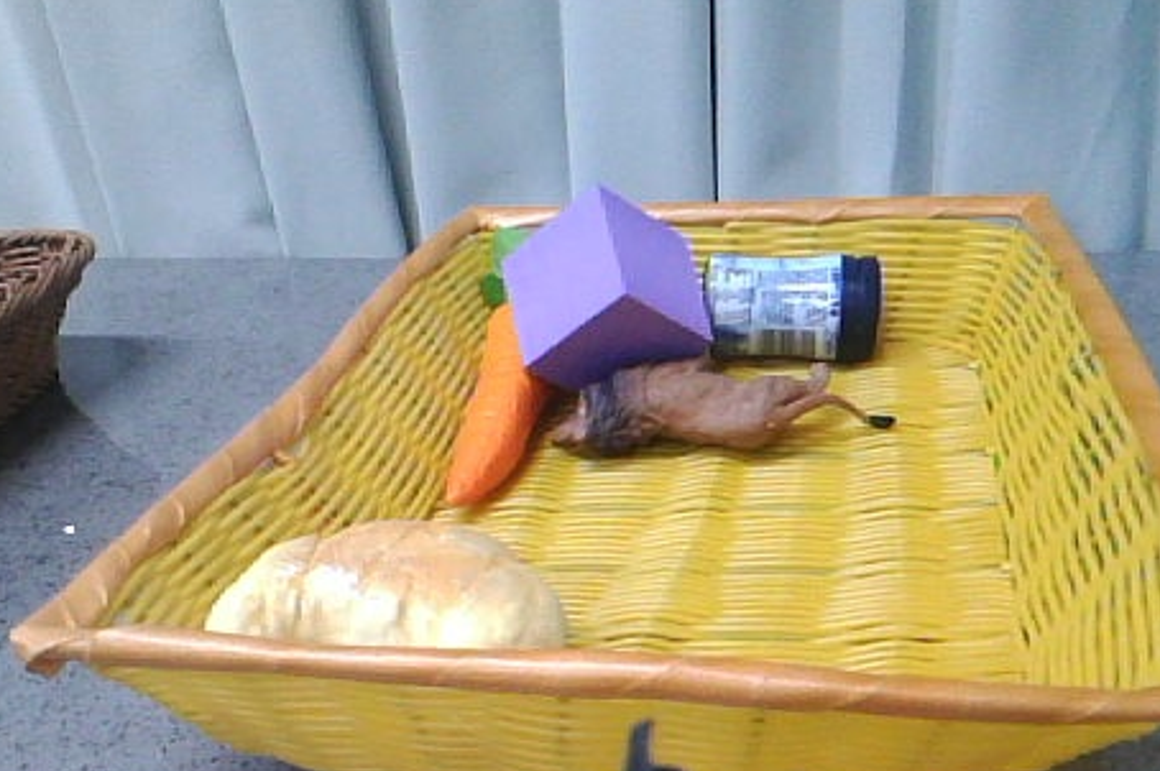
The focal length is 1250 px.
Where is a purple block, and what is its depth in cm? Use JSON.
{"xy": [604, 284], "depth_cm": 49.4}
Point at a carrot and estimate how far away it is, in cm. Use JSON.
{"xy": [507, 404], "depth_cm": 50.6}
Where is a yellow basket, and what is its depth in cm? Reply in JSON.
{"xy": [944, 603], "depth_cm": 40.8}
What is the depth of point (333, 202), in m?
0.783
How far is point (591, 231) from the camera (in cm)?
50.6
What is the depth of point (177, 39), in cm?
75.0
